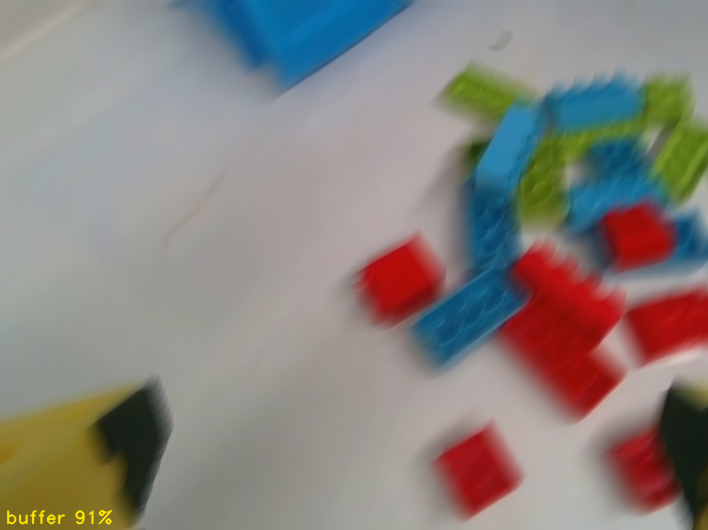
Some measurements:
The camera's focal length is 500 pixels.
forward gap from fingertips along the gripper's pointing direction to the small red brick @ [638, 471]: 10.1 cm
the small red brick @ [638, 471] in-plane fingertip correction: 11.8 cm to the right / 14.6 cm down
